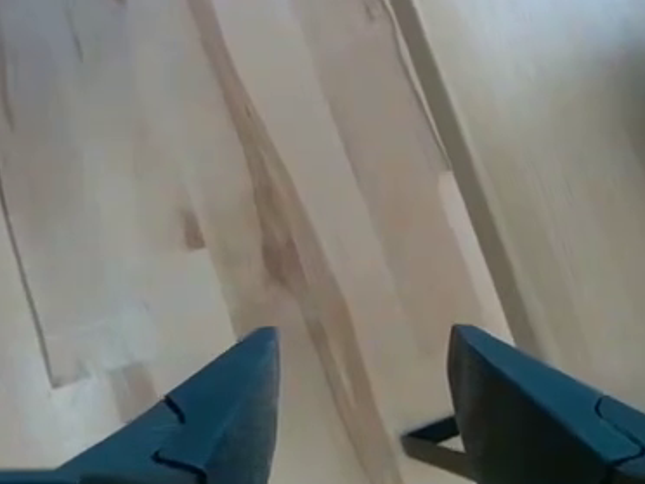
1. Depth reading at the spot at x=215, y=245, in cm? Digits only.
28.6
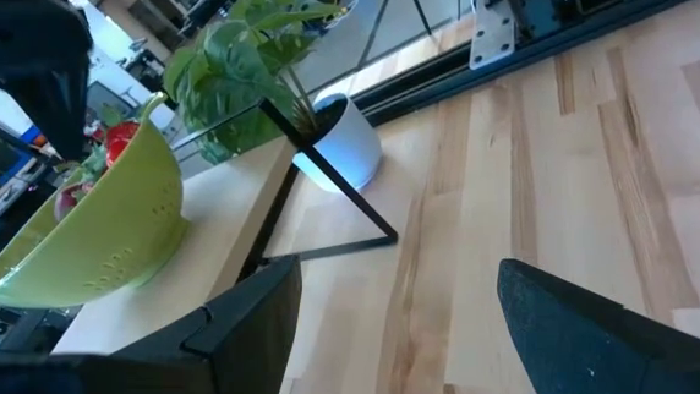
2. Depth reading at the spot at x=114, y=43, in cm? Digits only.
461.1
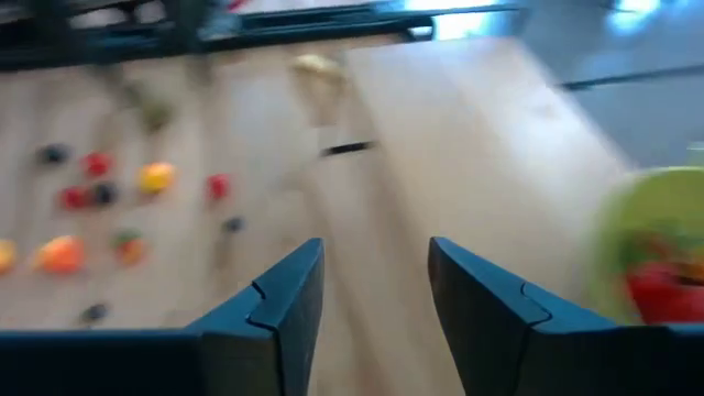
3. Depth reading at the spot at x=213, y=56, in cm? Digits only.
56.4
